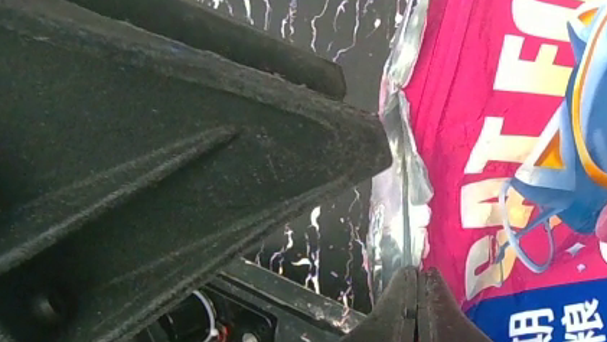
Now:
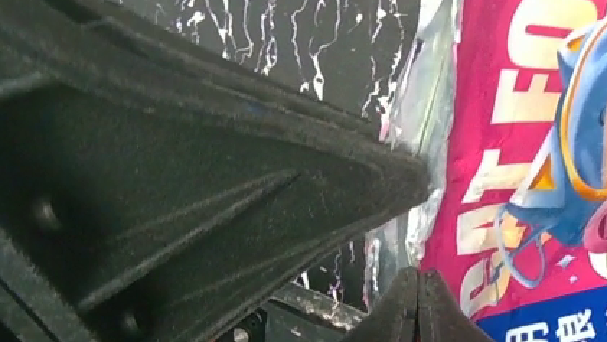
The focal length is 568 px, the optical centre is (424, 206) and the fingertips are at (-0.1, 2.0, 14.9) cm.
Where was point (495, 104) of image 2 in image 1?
[498, 70]
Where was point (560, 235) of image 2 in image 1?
[570, 221]
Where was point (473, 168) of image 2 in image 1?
[474, 135]
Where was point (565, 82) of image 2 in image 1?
[578, 57]
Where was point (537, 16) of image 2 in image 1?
out of view
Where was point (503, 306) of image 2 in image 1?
[508, 288]
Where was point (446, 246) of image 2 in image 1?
[450, 217]
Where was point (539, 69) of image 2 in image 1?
[548, 39]
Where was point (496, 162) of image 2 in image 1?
[499, 131]
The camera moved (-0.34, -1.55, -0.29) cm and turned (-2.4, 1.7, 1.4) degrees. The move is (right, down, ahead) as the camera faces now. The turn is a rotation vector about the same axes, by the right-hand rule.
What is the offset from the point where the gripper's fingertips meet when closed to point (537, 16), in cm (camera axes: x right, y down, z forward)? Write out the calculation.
Match in image 1: out of view, so can't triangulate
Depth by eye: about 14.0 cm
Right of the camera = (x - centre x) * depth / focal length = (537 - 424) * 14.0 / 568 = 2.8 cm
Down from the camera = (y - centre y) * depth / focal length = (16 - 206) * 14.0 / 568 = -4.7 cm
Offset = (right, down, depth) - fingertips = (2.8, -4.7, 14.0) - (-0.1, 2.0, 14.9) = (2.9, -6.7, -0.9) cm
Is that point where the fingertips would close? no
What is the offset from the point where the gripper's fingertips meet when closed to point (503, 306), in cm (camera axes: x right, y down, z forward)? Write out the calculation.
Match in image 1: (508, 288)
Lens distortion: small
Without the rotation = (508, 288) rotated by (2.4, -1.7, -1.4) degrees = (492, 262)
Parallax in y = 262 - 306 = -44 px
Pixels from centre = 262 - 206 = 56 px
Depth = (focal length * move down - pixels from centre * move ahead) / parallax = (568 * (-1.55) - 56 * (-0.29)) / (-44) = (-880.4 - (-16.24)) / (-44) = -864.16 / (-44) = 19.6 cm
Right of the camera = (x - centre x) * depth / focal length = (503 - 424) * 19.6 / 568 = 2.7 cm
Down from the camera = (y - centre y) * depth / focal length = (306 - 206) * 19.6 / 568 = 3.5 cm
Offset = (right, down, depth) - fingertips = (2.7, 3.5, 19.6) - (-0.1, 2.0, 14.9) = (2.8, 1.5, 4.7) cm
Is that point where the fingertips would close? no
